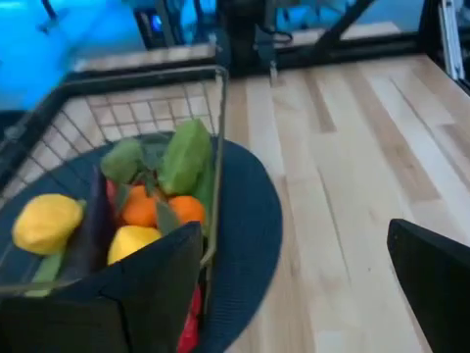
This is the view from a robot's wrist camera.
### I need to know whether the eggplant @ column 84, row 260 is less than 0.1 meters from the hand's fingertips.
No

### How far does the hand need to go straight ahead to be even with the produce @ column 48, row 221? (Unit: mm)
About 163 millimeters

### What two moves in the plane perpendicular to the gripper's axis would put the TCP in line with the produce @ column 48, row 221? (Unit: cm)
Left 21.2 centimeters and down 8.0 centimeters

